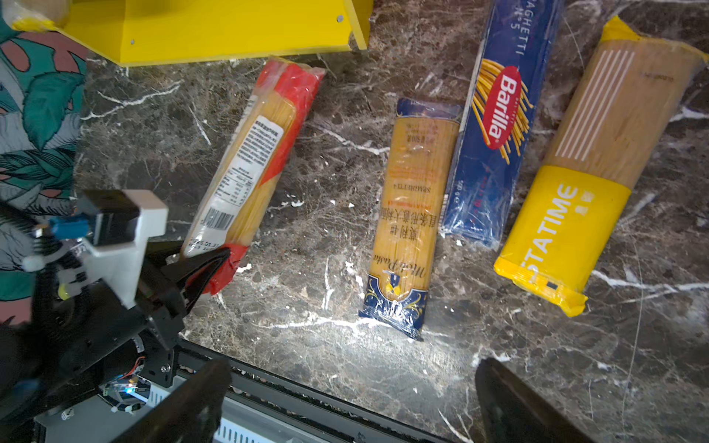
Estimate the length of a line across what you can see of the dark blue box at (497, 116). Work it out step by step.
Actual size ≈ 6.9 cm
Opposite edges: (466, 108), (531, 125)
Apparent size = √((531 - 466)² + (125 - 108)²) = 67 px
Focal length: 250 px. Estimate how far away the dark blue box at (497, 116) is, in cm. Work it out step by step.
Distance = focal length × actual size / apparent size = 250 × 6.9 / 67 = 25.7 cm
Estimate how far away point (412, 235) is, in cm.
29.4
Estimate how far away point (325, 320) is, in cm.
35.9
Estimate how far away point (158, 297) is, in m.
0.223
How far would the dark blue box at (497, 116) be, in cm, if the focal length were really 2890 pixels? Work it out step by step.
Distance = focal length × actual size / apparent size = 2890 × 6.9 / 67 = 297.6 cm
